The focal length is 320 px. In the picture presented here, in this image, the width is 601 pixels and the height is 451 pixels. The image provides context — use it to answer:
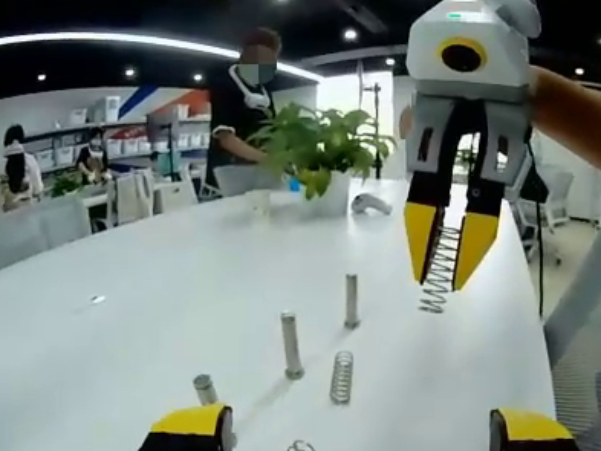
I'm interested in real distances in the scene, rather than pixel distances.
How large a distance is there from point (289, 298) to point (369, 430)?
232mm

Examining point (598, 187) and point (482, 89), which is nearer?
point (482, 89)

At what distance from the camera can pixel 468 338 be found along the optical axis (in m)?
0.272

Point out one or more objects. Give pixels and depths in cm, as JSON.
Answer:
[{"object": "plant", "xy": [321, 142], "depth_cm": 83.6}]

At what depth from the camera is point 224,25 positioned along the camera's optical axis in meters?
3.742

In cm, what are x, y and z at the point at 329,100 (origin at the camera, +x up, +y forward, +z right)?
(232.8, 567.3, 45.2)

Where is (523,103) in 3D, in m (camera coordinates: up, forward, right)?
(0.084, 0.160, 0.137)

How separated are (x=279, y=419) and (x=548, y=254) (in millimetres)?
3377

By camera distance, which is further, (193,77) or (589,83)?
(193,77)

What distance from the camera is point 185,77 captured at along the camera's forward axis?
4.741 m

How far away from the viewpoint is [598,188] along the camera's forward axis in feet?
10.283

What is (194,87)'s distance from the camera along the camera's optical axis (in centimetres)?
490.9

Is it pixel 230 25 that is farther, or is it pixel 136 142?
pixel 136 142

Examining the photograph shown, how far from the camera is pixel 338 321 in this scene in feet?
1.100

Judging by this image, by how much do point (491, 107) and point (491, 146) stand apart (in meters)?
0.029

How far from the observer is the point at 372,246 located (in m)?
0.597

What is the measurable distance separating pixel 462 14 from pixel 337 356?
276 mm

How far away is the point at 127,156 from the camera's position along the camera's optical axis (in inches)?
171.42
